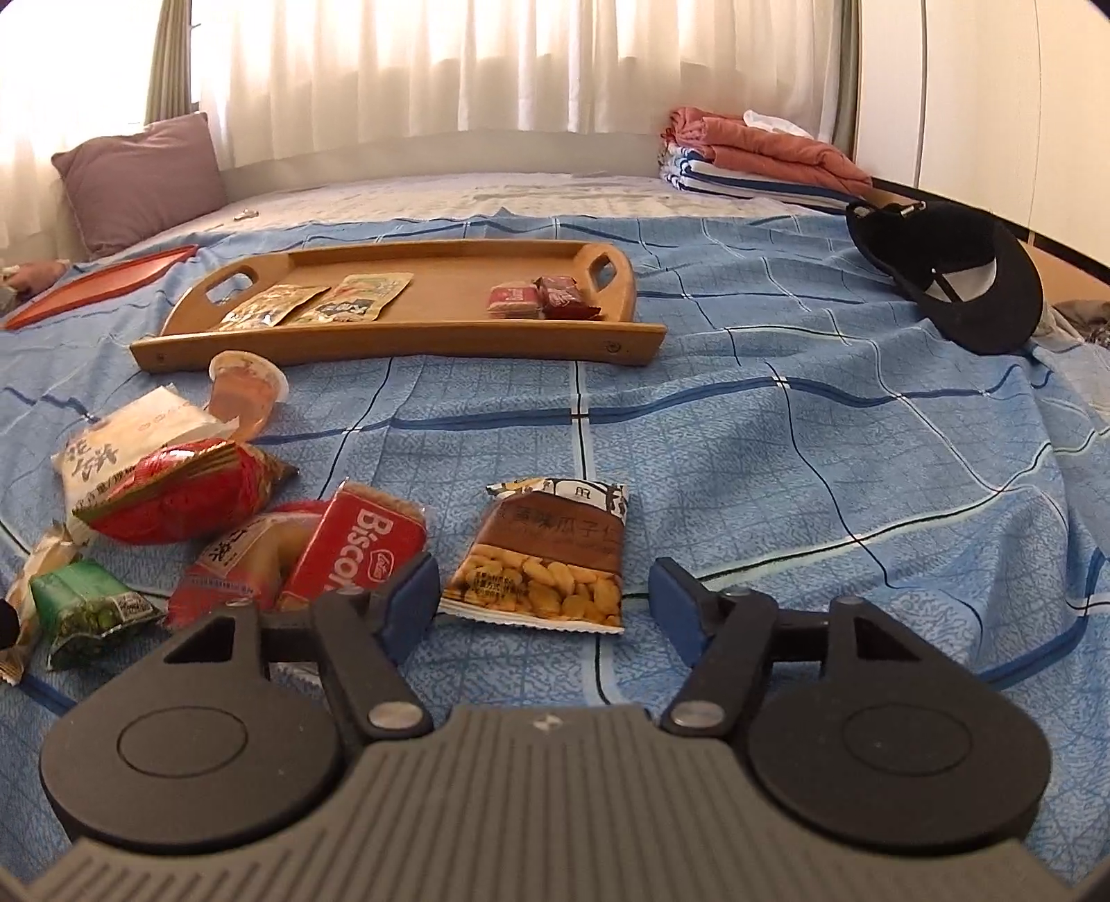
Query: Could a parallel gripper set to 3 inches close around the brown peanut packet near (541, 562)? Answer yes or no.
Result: yes
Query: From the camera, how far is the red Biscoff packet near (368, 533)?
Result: approximately 6.2 inches
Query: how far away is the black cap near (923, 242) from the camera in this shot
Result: approximately 19.2 inches
